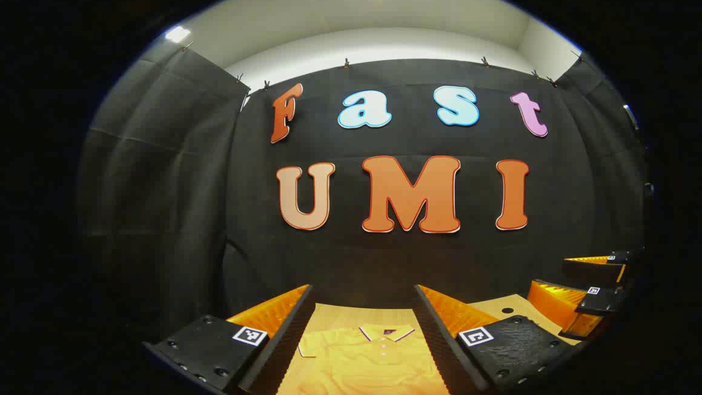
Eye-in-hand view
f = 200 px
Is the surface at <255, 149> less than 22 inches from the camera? no
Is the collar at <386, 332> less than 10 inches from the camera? no
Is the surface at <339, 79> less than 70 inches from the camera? yes
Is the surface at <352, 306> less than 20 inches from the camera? no
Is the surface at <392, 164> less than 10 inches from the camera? no
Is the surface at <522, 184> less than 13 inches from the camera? no
